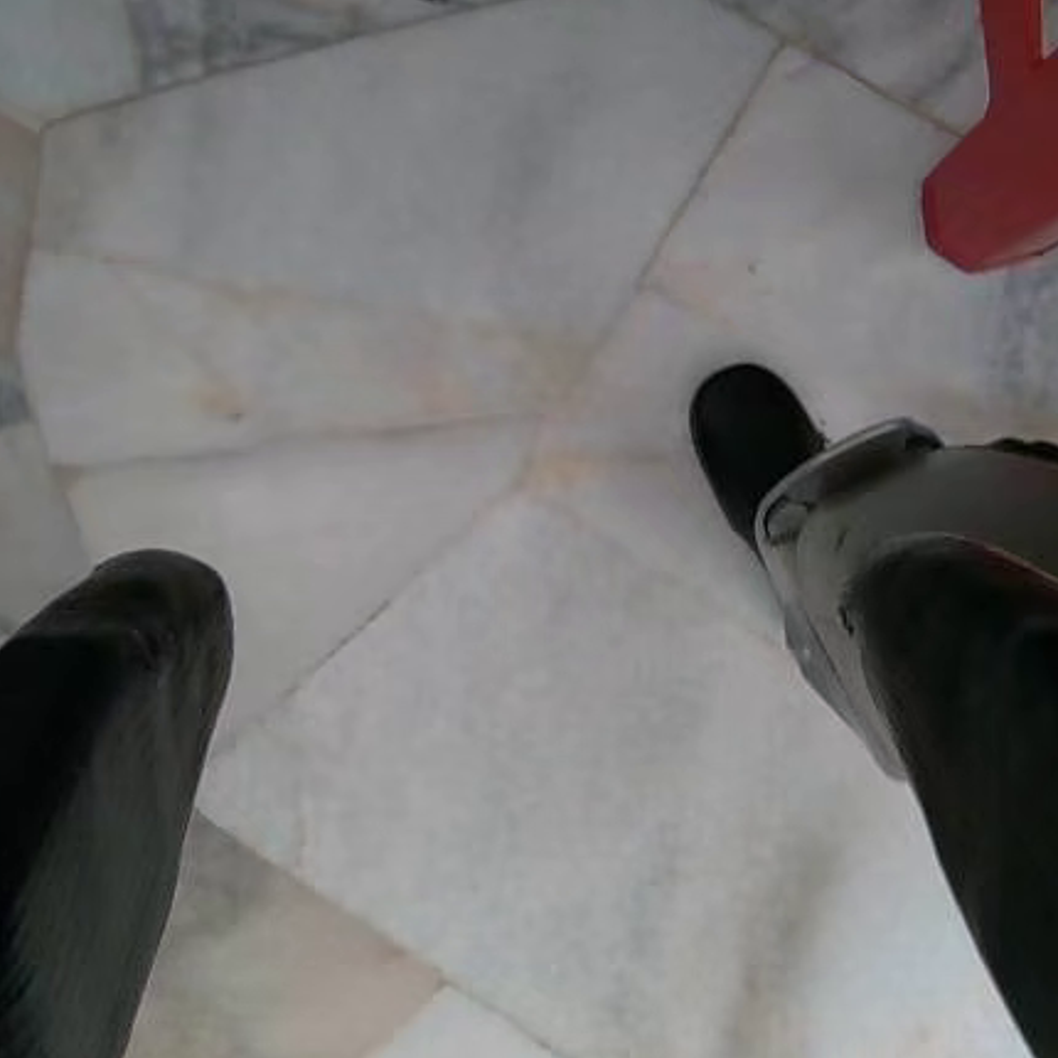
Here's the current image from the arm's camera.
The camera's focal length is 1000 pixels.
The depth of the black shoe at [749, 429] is 583 millimeters.
